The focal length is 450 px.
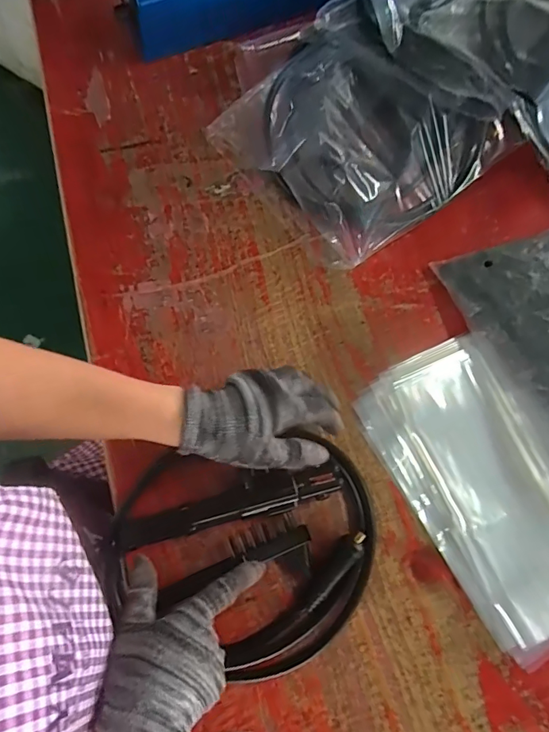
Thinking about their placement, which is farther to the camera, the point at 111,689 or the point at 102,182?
the point at 102,182

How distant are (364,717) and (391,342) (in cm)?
34.3

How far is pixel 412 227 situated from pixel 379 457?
0.26m

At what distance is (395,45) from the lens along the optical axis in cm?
51.3

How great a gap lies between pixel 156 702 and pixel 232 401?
210 millimetres

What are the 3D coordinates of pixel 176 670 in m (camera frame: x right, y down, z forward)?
(-0.067, 0.208, 0.295)

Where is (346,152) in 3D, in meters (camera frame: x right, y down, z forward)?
(0.073, -0.217, 0.474)

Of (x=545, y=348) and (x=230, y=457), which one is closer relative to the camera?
(x=230, y=457)

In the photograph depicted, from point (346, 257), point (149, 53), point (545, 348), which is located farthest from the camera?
point (149, 53)

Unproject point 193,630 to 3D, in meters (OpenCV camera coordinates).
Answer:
(-0.057, 0.188, 0.309)

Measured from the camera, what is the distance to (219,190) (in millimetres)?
519

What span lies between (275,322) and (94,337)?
0.606ft

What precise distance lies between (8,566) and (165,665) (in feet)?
0.42

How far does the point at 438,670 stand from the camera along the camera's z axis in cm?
38.7

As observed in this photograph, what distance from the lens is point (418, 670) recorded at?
387 mm

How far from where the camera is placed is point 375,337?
0.48 metres

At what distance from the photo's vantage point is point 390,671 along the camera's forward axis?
15.17 inches

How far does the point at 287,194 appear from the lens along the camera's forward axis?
0.53 metres

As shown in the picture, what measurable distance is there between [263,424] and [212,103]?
1.388 ft

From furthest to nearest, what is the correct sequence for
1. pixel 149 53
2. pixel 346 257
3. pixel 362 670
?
pixel 149 53 > pixel 346 257 > pixel 362 670

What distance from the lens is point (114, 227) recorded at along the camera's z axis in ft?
1.64

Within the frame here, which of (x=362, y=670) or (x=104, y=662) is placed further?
(x=362, y=670)

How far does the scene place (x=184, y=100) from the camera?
22.22 inches
